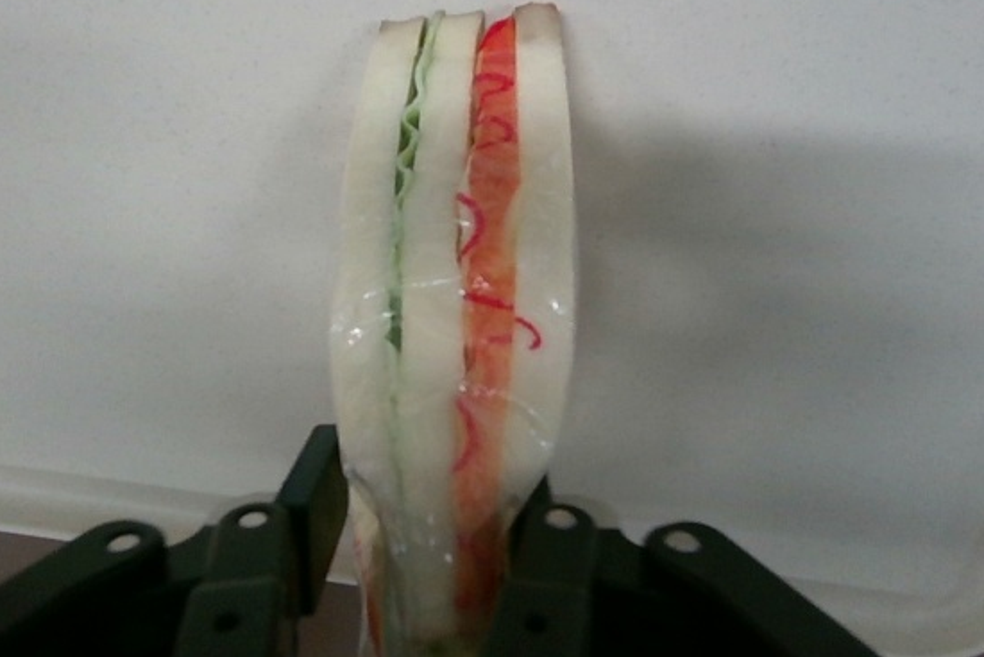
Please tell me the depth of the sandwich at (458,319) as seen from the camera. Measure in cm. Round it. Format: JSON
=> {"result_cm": 14}
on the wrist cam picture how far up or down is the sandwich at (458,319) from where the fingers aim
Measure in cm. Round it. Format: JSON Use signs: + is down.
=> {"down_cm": -4}
